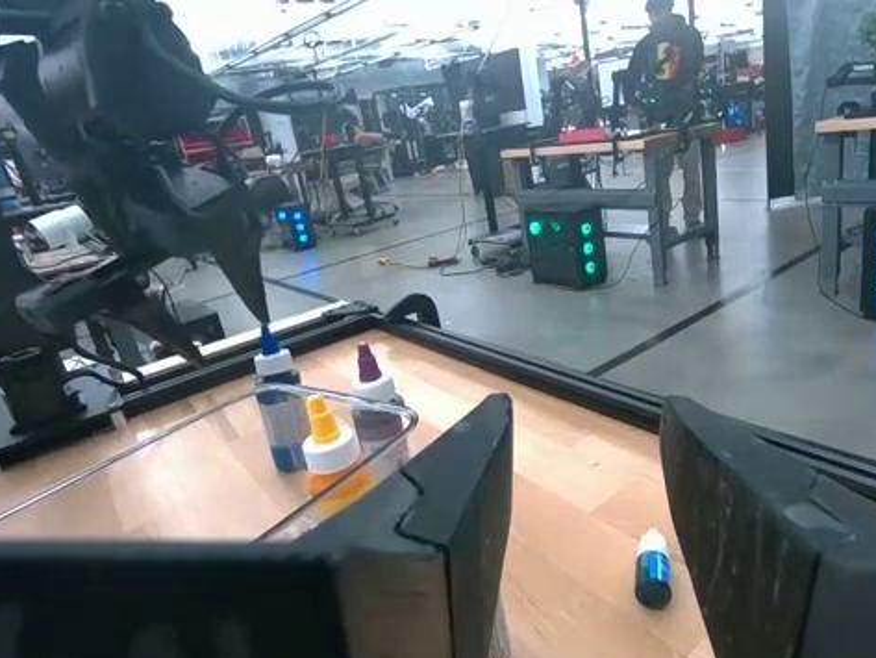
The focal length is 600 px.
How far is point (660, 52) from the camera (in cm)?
332.1
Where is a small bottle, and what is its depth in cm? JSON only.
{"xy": [652, 564], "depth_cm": 31.0}
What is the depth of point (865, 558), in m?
0.055
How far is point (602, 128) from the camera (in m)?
3.476
